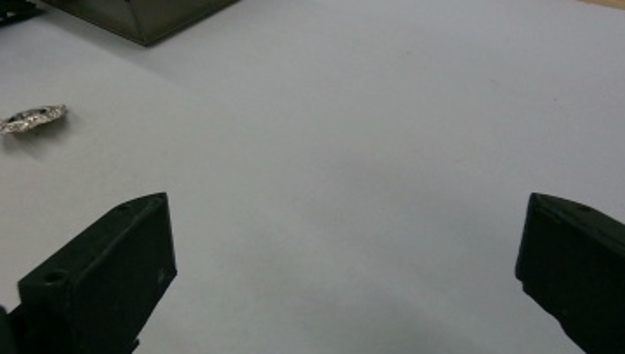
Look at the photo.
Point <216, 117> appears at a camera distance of 20.8 cm.
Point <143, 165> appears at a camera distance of 18.4 cm.
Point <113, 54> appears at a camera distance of 25.6 cm.
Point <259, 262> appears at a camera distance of 14.7 cm.
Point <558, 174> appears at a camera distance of 17.6 cm.
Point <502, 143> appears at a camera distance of 19.1 cm.
